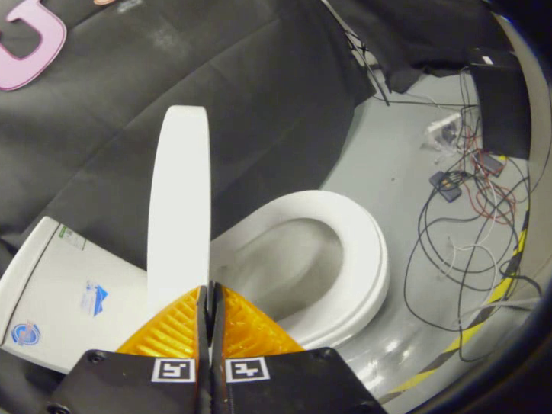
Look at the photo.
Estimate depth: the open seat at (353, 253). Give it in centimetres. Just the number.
32.6
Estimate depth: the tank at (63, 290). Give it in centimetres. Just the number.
26.9
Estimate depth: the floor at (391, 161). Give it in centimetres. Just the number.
95.8
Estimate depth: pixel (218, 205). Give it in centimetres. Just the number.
74.3
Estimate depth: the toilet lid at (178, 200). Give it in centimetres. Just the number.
13.5
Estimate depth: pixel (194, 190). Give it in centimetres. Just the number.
13.9
